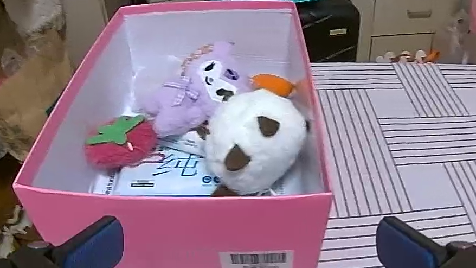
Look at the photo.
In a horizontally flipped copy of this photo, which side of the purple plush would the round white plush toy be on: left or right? left
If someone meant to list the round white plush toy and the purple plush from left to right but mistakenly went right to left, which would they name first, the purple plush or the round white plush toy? the round white plush toy
